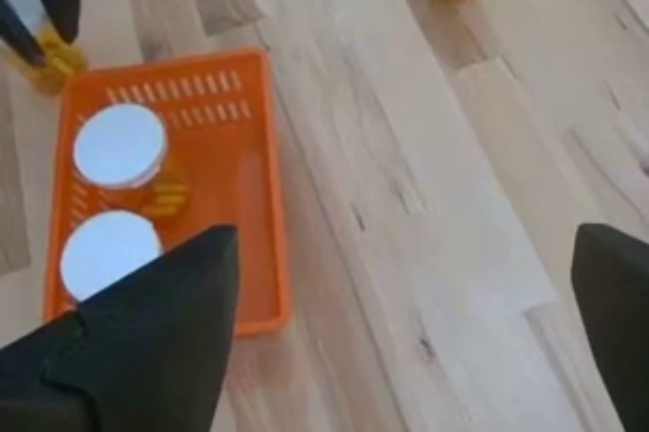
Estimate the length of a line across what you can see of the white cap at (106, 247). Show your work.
Physical size ≈ 4.4 cm
Edge pixels: (60, 274), (149, 224)
Size in pixels = √((149 − 60)² + (274 − 224)²) = 102 px
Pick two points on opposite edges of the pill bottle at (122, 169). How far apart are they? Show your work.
Physical size ≈ 4.1 cm
Edge pixels: (89, 184), (169, 149)
Size in pixels = √((169 − 89)² + (184 − 149)²) = 87 px
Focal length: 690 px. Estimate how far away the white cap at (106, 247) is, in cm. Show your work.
Distance = focal length × physical size / size in pixels = 690 × 4.4 / 102 = 29.8 cm
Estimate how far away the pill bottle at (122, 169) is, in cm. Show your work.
Distance = focal length × physical size / size in pixels = 690 × 4.1 / 87 = 32.5 cm
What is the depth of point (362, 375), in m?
0.34
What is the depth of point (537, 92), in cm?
41.4
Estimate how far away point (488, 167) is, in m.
0.39
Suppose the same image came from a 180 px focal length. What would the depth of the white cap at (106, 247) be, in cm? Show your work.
Distance = focal length × physical size / size in pixels = 180 × 4.4 / 102 = 7.8 cm
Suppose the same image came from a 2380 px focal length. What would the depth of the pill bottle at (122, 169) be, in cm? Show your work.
Distance = focal length × physical size / size in pixels = 2380 × 4.1 / 87 = 112.2 cm
